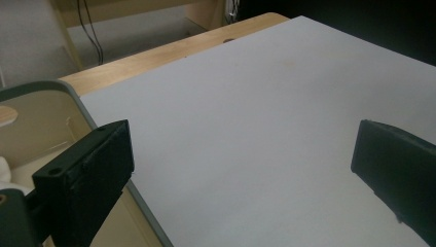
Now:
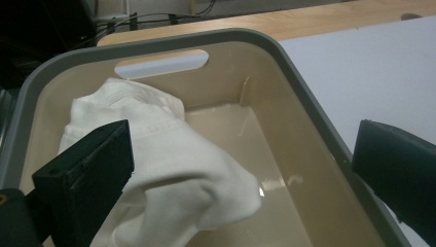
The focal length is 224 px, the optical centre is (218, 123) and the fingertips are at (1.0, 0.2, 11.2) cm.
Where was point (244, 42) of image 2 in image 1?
[47, 90]
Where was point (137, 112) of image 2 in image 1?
out of view
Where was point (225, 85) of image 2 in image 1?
[53, 131]
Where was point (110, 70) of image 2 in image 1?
out of view
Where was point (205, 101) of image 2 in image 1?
[41, 150]
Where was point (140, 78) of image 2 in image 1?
out of view
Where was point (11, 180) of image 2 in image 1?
out of view
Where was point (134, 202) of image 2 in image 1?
out of view
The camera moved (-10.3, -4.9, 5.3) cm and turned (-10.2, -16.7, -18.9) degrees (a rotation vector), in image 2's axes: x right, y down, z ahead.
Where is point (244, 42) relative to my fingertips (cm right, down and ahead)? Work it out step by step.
In image 1: (47, 90)
Lens distortion: small
Corrected for the turn = (47, 90) rotated by (10.2, 16.7, 18.9) degrees = (149, 17)
Disparity in x = 149 - 244 = -95 px
Pixels from centre = 149 - 218 = -69 px
Depth = (focal length * move right - pixels from centre * move ahead) / disparity = (224 * (-10.3) - (-69) * 5.3) / (-95) = (-2307.2 - (-365.7)) / (-95) = -1941.5 / (-95) = 20.4 cm
Right of the camera = (x - centre x) * depth / focal length = (244 - 218) * 20.4 / 224 = 2.4 cm
Down from the camera = (y - centre y) * depth / focal length = (42 - 123) * 20.4 / 224 = -7.4 cm
From the fingertips = (right, down, depth) - fingertips = (2.4, -7.4, 20.4) - (1.0, 0.2, 11.2) = (1.4, -7.6, 9.2) cm
Is that point where the fingertips would close? no
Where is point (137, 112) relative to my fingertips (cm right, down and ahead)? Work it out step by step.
In image 1: out of view, so can't triangulate
Depth ≈ 14.4 cm
Right of the camera = (x - centre x) * depth / focal length = (137 - 218) * 14.4 / 224 = -5.2 cm
Down from the camera = (y - centre y) * depth / focal length = (112 - 123) * 14.4 / 224 = -0.7 cm
From the fingertips = (right, down, depth) - fingertips = (-5.2, -0.7, 14.4) - (1.0, 0.2, 11.2) = (-6.2, -0.9, 3.2) cm
Is that point where the fingertips would close? no
